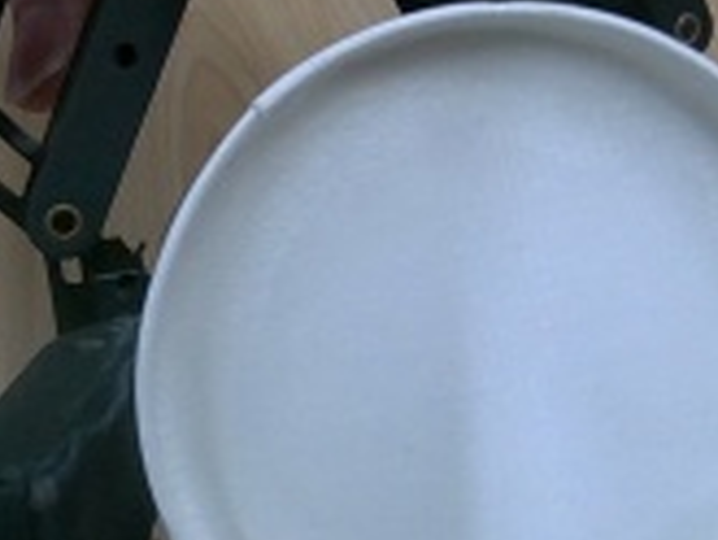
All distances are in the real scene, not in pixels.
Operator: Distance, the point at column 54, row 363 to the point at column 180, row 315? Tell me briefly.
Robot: ~2.0cm
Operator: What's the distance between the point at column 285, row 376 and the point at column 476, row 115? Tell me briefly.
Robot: Around 2.6cm, point to point.
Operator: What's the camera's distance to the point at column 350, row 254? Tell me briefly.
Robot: Its depth is about 7.6cm.
